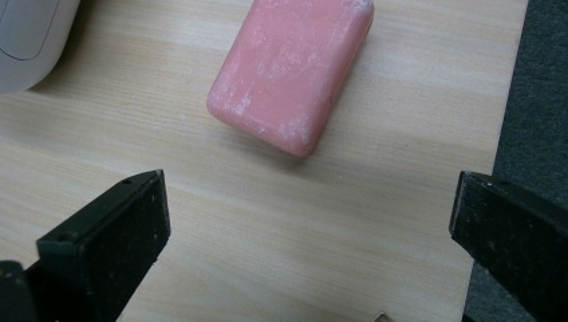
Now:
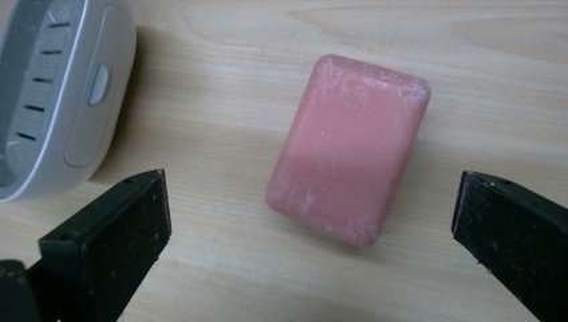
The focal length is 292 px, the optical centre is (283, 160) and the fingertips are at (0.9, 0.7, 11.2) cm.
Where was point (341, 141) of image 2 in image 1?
[281, 46]
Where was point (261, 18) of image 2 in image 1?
out of view
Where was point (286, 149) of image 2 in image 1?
[229, 54]
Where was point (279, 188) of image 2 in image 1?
[218, 90]
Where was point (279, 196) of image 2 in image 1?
[217, 98]
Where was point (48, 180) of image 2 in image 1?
out of view
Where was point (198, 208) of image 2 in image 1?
[149, 124]
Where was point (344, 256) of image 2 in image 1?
[284, 173]
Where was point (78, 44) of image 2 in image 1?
out of view
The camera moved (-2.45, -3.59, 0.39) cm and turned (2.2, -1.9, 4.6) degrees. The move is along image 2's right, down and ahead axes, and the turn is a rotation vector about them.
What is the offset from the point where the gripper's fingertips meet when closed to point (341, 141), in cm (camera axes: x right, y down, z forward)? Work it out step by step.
In image 1: (281, 46)
Lens distortion: small
Without the rotation = (281, 46) rotated by (-2.2, 1.9, -4.6) degrees = (282, 59)
Disparity in y = 59 − 141 = -82 px
Pixels from centre = 59 − 160 = -101 px
Depth = (focal length × move down − pixels from centre × move ahead) ÷ disparity = (292 × (-3.59) − (-101) × 0.39) ÷ (-82) = (-1048.28 − (-39.39)) ÷ (-82) = -1008.89 ÷ (-82) = 12.3 cm
Right of the camera = (x − centre x) × depth ÷ focal length = (341 − 283) × 12.3 ÷ 292 = 2.4 cm
Down from the camera = (y − centre y) × depth ÷ focal length = (141 − 160) × 12.3 ÷ 292 = -0.8 cm
Offset = (right, down, depth) − fingertips = (2.4, -0.8, 12.3) − (0.9, 0.7, 11.2) = (1.5, -1.5, 1.1) cm
Is that point where the fingertips would close? maybe
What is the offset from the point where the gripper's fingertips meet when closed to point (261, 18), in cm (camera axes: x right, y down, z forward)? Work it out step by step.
In image 1: out of view, so can't triangulate
Estimated depth ≈ 17.1 cm
Right of the camera = (x − centre x) × depth ÷ focal length = (261 − 283) × 17.1 ÷ 292 = -1.3 cm
Down from the camera = (y − centre y) × depth ÷ focal length = (18 − 160) × 17.1 ÷ 292 = -8.3 cm
Offset = (right, down, depth) − fingertips = (-1.3, -8.3, 17.1) − (0.9, 0.7, 11.2) = (-2.2, -9.0, 5.9) cm
Is that point where the fingertips would close? no
